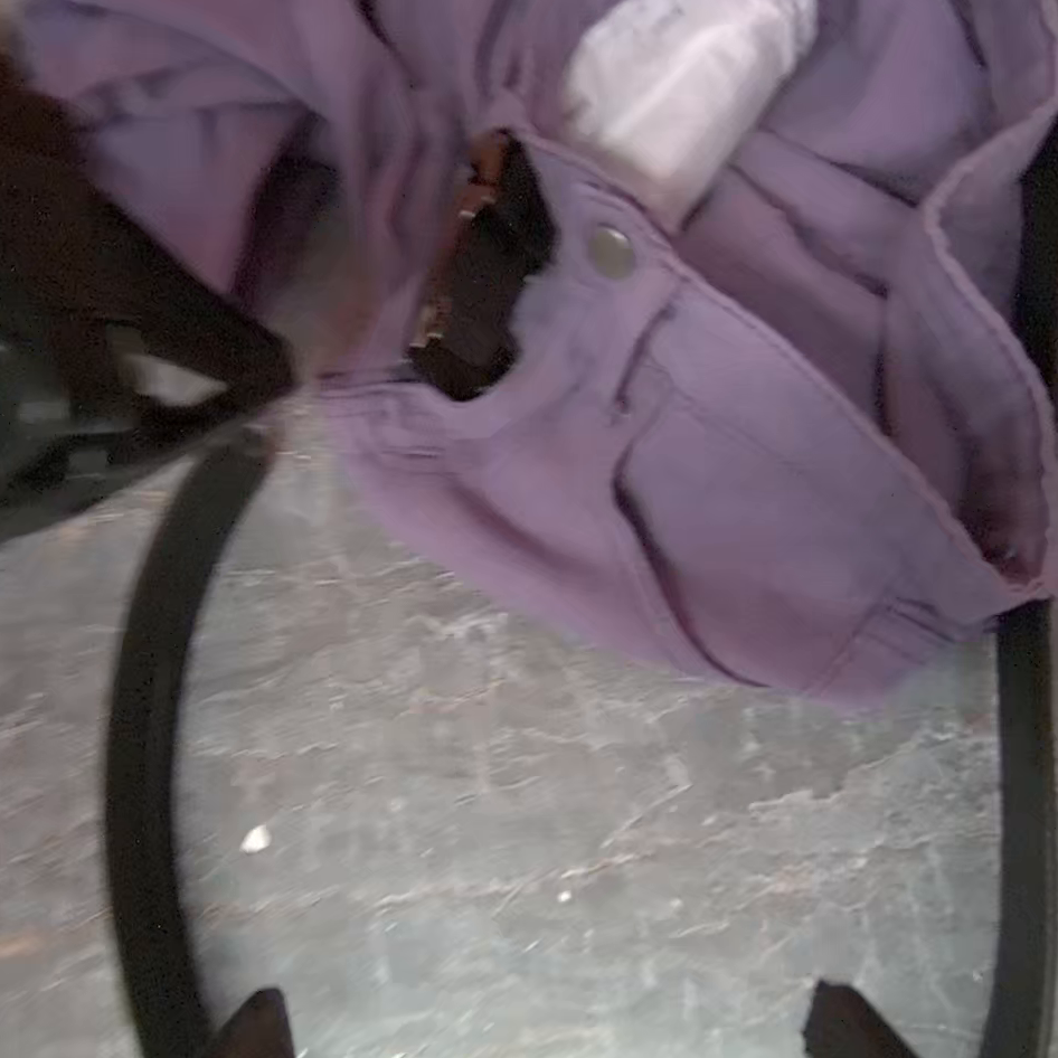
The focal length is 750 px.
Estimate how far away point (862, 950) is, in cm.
24.0
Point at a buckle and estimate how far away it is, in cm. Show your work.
Pixel: (498, 248)
Opposite edges: (441, 253), (525, 281)
Apparent size = sqrt((525 - 441)^2 + (281 - 253)^2) = 89 px
Actual size ≈ 3.2 cm
Distance = focal length * actual size / apparent size = 750 * 3.2 / 89 = 27.0 cm
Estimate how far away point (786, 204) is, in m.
0.281
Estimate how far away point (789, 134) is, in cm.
28.2
